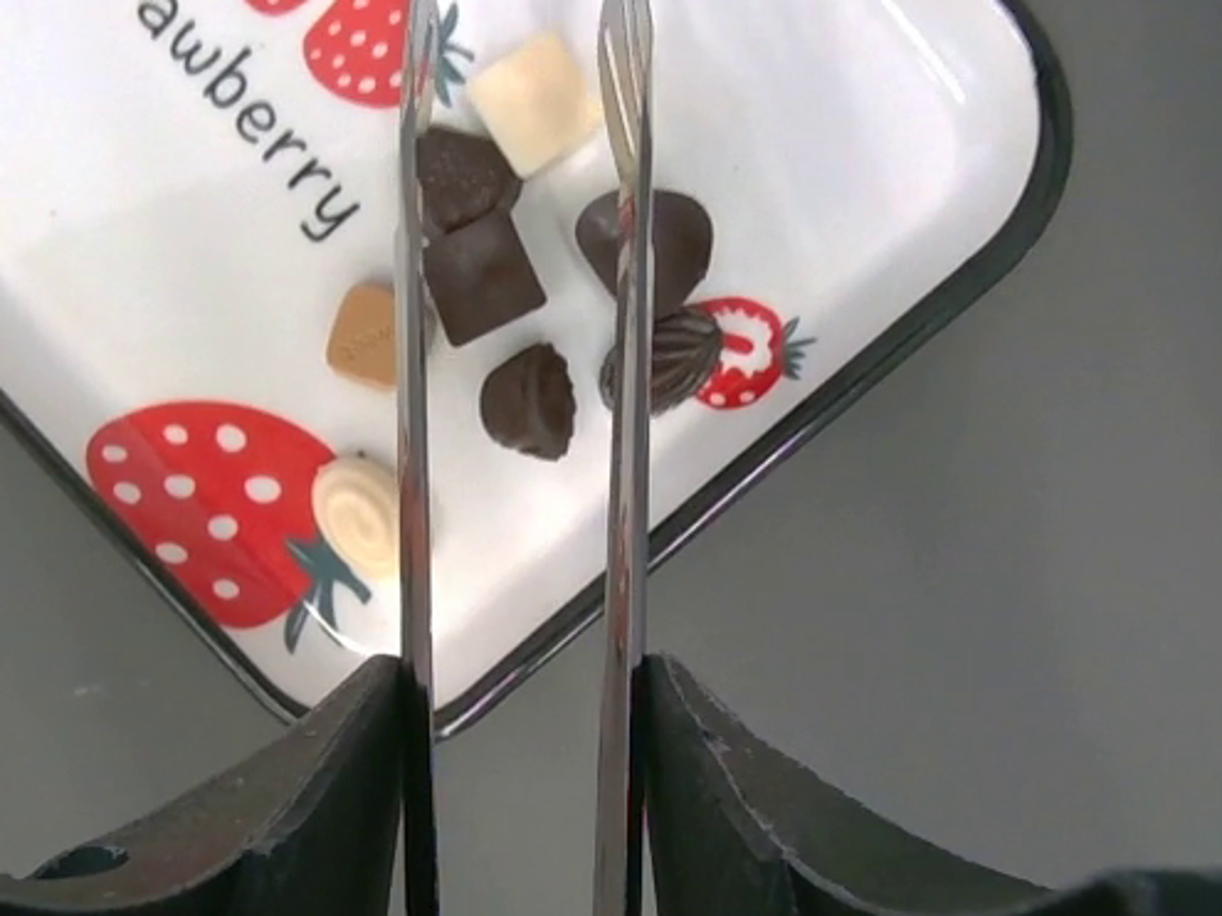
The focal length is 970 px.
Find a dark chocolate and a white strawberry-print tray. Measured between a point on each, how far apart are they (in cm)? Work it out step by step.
Dark chocolate: pixel (529, 396), depth ≈ 24.7 cm
White strawberry-print tray: pixel (112, 151), depth ≈ 25.9 cm
Gap in the image plane ≈ 13.2 cm
Depth gap = 25.9 − 24.7 = 1.2 cm
Total distance = √(gap in the image plane² + depth gap²) = √(13.2² + 1.2²) = 13.3 cm
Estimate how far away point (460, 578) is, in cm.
27.1
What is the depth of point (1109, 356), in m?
0.26
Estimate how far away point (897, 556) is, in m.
0.27
